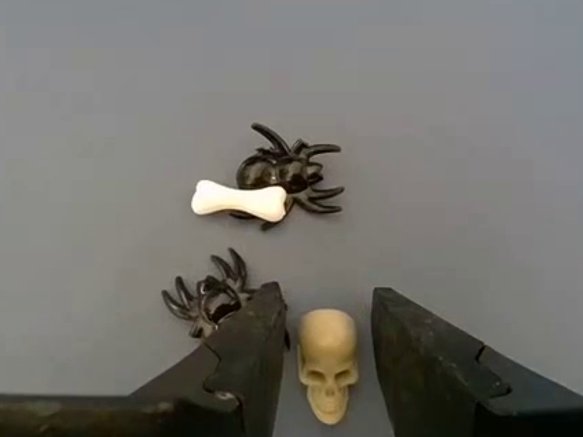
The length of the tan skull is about 0.03 metres.
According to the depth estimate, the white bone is 0.12 metres from the camera.
